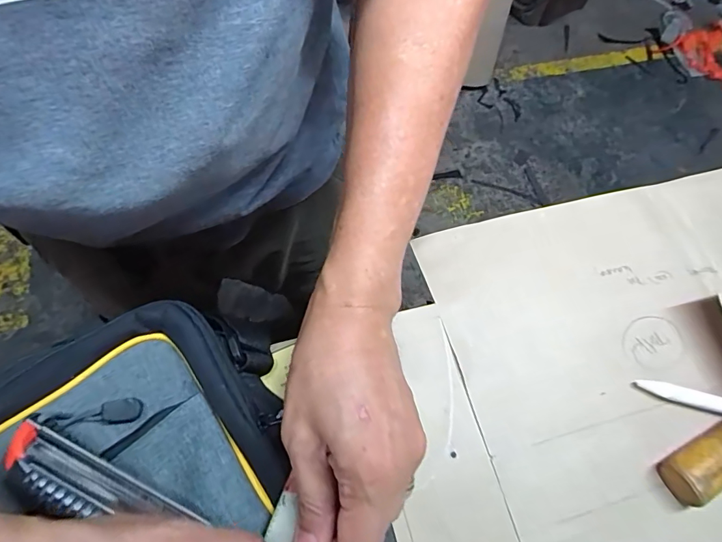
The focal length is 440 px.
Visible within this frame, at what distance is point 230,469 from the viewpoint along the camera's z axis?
0.26m

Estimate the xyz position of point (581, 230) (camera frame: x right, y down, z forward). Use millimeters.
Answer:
(186, -34, 375)

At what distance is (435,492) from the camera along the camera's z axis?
28.6 centimetres

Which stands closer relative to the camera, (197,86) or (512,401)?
(197,86)

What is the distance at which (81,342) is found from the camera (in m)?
0.27

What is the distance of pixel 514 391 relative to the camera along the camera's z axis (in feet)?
1.03

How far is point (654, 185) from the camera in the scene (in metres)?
0.39

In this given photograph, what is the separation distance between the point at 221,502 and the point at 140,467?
51 millimetres

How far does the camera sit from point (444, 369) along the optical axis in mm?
318

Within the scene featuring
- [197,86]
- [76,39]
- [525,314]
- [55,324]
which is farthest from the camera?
[55,324]

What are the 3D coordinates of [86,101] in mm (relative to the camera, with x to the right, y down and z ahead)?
(-135, -83, 216)

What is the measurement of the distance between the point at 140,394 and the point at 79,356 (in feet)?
0.14

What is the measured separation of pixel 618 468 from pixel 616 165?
1549 mm

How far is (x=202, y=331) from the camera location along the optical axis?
0.27m

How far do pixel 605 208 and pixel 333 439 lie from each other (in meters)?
0.31

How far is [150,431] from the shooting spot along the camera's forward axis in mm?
254

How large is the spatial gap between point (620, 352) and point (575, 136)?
153.5 cm

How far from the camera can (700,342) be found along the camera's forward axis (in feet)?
1.11

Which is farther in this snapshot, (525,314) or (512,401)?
(525,314)

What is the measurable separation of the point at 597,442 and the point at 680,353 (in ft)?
0.33

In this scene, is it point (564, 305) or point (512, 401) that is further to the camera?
point (564, 305)

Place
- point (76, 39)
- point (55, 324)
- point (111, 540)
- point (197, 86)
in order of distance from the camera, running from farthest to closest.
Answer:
point (55, 324), point (197, 86), point (76, 39), point (111, 540)

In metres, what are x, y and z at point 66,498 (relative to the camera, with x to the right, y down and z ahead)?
(-0.137, 0.106, 0.206)
